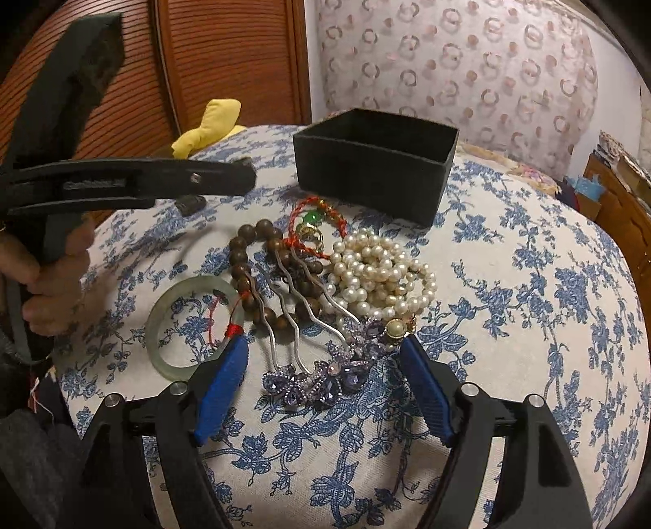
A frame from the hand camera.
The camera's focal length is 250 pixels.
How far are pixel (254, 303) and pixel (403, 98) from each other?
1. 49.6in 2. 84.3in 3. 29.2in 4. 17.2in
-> 2
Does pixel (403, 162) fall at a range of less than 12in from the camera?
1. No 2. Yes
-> 2
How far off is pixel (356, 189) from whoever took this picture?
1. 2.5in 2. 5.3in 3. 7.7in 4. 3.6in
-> 3
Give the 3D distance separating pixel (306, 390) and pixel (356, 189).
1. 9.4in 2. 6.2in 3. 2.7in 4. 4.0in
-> 2
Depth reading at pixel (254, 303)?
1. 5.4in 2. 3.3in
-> 1
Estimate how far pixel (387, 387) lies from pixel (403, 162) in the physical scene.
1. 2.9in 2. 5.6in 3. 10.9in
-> 2
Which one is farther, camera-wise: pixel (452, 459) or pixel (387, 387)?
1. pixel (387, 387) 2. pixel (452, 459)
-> 1
